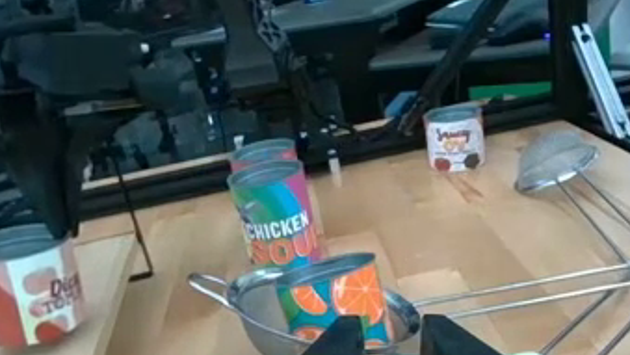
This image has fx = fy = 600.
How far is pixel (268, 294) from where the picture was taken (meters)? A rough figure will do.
0.37 m.
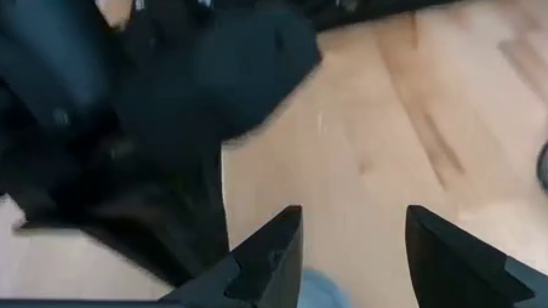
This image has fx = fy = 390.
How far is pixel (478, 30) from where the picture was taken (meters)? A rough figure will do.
0.32 m.
